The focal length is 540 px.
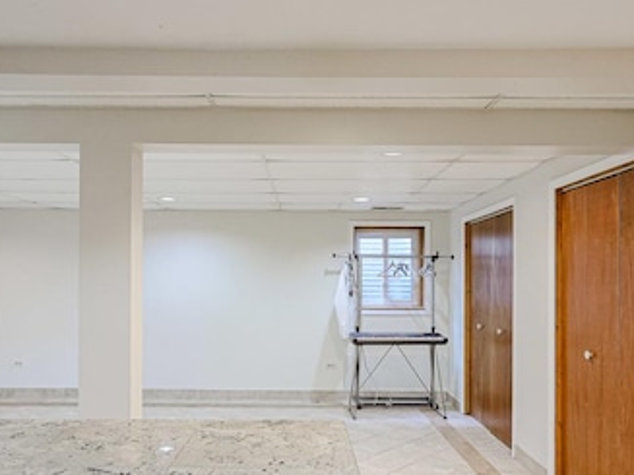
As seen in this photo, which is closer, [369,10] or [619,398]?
[369,10]

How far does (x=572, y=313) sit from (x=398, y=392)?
3187 mm

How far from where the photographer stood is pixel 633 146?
2.80 meters

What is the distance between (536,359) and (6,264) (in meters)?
5.74

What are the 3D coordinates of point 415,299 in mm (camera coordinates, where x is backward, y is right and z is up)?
(-6505, 1197, -775)

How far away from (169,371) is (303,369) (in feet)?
5.18

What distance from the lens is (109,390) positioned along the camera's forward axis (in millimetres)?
2550

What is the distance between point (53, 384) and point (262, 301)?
8.64ft

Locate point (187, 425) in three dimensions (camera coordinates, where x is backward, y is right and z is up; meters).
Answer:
(-1.80, -0.45, -0.65)

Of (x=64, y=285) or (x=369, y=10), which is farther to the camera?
(x=64, y=285)

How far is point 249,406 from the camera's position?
241 inches

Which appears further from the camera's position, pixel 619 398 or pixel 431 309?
pixel 431 309

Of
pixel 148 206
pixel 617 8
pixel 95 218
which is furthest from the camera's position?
pixel 148 206

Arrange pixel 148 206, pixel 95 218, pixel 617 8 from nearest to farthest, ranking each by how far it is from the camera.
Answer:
pixel 617 8 → pixel 95 218 → pixel 148 206

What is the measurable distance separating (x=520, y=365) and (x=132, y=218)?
320 cm

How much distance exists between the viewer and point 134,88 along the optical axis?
199 centimetres

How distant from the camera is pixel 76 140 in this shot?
2.69m

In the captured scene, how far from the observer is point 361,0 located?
5.05 ft

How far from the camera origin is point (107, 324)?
257cm

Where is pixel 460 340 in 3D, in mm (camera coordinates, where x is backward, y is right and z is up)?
(-5944, 1597, -1165)

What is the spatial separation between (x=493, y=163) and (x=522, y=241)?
2.85ft

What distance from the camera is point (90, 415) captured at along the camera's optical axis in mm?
2535

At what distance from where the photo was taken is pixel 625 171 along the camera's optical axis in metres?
3.02
